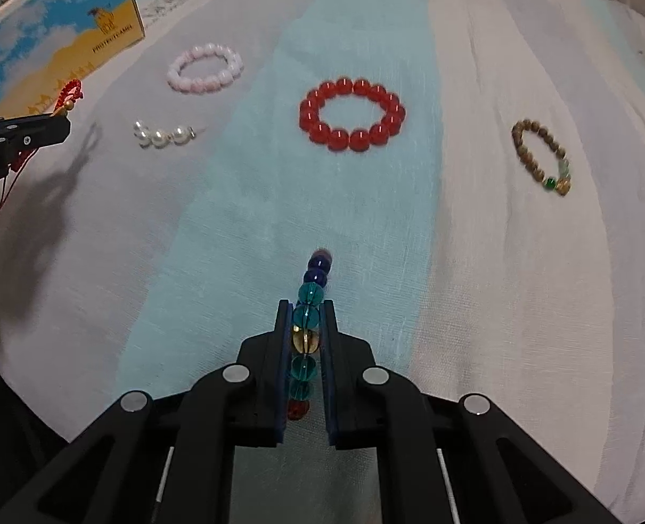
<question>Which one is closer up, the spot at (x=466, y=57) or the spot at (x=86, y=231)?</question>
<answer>the spot at (x=86, y=231)</answer>
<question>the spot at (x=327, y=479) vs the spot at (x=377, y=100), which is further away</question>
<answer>the spot at (x=377, y=100)</answer>
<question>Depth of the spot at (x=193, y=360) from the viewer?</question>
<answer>~5.9 inches</answer>
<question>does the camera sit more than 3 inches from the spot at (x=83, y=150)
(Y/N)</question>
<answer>Y</answer>
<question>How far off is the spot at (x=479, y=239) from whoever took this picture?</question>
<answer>~6.9 inches</answer>
